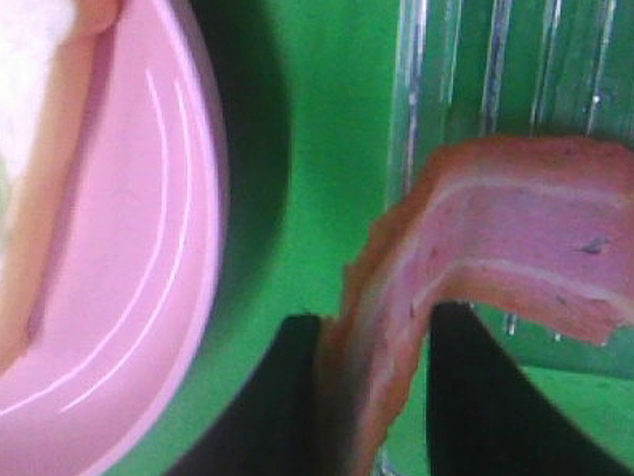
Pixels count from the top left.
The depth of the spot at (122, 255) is 21.2 centimeters.
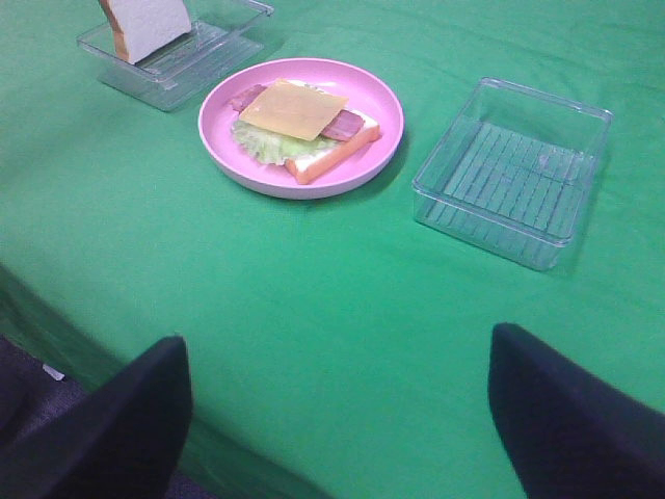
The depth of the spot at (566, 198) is 49.1 centimeters.
